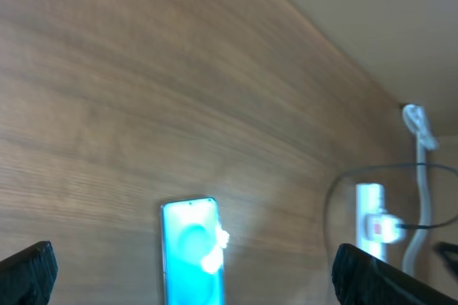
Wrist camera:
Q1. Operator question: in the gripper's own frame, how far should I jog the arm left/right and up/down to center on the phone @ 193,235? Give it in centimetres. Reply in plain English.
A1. You'd move 0.5 cm to the left and 13.8 cm down.

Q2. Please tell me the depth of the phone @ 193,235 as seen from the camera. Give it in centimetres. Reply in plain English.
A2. Looks like 30.6 cm.

